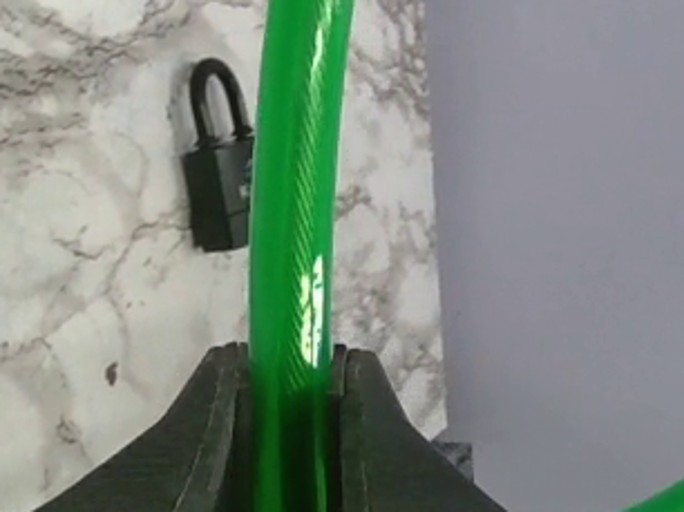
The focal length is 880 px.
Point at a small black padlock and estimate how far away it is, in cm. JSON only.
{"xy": [220, 171], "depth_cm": 40.0}
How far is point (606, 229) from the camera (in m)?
0.736
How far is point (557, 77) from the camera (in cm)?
74.1
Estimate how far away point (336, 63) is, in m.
0.121
